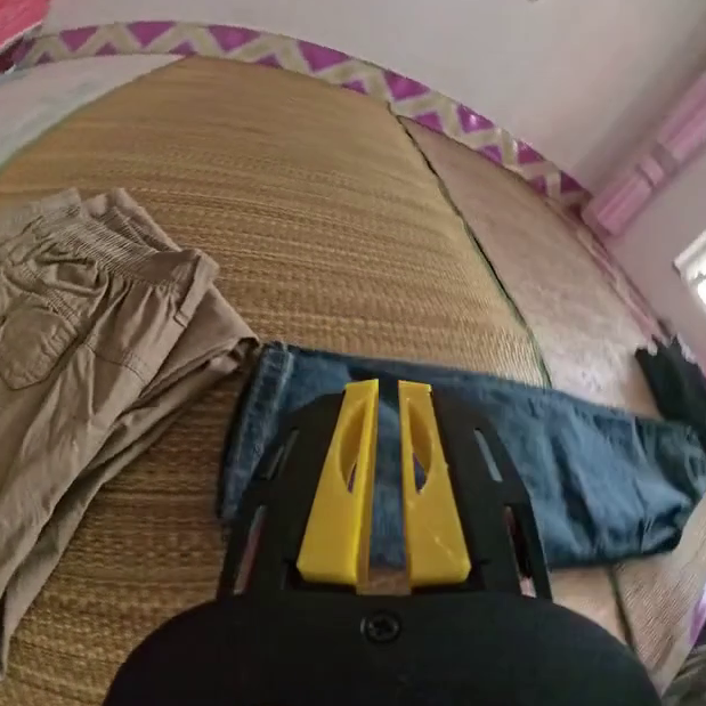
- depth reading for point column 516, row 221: 105.4 centimeters
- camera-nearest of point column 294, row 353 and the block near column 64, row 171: not in the image
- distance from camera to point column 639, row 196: 149.5 centimeters
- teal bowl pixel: teal bowl not visible
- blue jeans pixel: column 583, row 475
